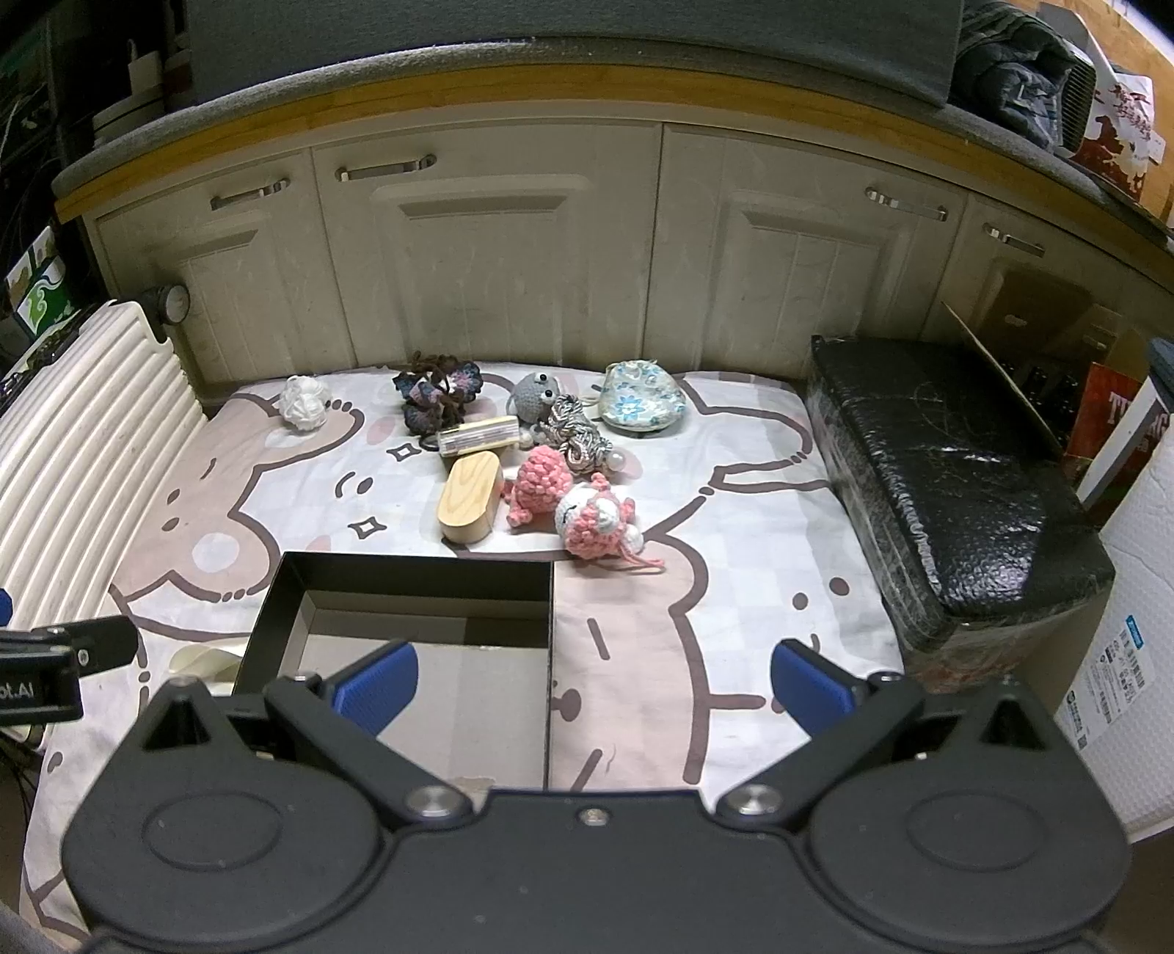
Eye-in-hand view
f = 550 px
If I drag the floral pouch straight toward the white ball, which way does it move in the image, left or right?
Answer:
left
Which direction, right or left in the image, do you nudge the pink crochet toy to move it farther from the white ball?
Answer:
right
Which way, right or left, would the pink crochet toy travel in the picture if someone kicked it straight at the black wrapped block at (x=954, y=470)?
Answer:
right
